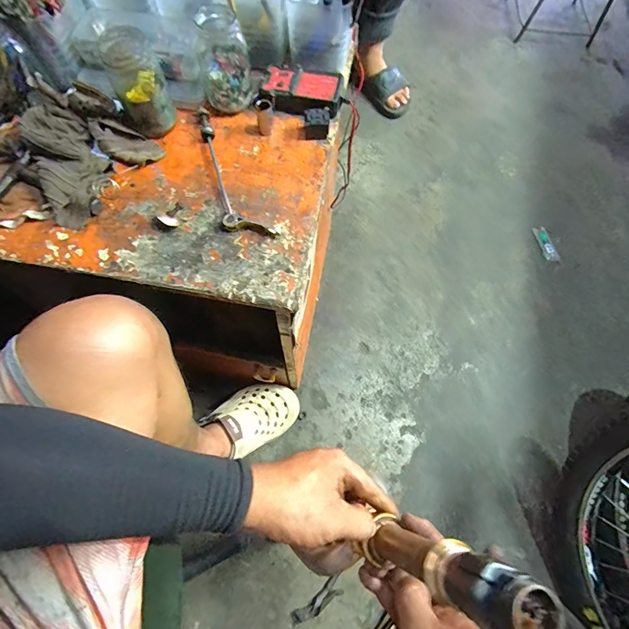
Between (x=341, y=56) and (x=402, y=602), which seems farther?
(x=341, y=56)

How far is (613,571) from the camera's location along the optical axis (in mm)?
686

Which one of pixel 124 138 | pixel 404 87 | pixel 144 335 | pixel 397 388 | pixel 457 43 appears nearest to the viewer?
pixel 144 335

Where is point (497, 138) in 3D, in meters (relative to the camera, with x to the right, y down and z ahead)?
(0.553, -0.530, 1.153)

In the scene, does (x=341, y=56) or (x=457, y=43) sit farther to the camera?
(x=457, y=43)

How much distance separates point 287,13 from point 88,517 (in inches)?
23.16

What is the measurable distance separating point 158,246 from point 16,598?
34.3 centimetres

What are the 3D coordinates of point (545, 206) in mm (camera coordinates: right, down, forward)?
(651, -305, 1075)

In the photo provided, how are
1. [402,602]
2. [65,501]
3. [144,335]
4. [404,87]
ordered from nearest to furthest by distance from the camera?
1. [65,501]
2. [402,602]
3. [144,335]
4. [404,87]

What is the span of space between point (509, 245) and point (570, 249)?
172mm

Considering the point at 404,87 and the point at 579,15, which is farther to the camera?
the point at 579,15

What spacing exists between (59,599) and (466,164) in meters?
1.236

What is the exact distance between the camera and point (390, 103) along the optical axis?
114.9 cm

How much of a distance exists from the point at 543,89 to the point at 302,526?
1475mm

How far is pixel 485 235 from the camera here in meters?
1.026

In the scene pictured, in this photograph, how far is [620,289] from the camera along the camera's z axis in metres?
0.995

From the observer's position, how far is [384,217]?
1042mm

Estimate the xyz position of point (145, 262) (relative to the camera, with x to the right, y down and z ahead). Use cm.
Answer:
(-19.6, -6.0, 44.2)

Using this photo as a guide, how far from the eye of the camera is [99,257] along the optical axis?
1.447ft

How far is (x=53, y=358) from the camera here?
12.76 inches

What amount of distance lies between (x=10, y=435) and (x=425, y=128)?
124.9 centimetres

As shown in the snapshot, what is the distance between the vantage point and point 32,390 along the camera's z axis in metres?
0.315

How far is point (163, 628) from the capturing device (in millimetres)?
447
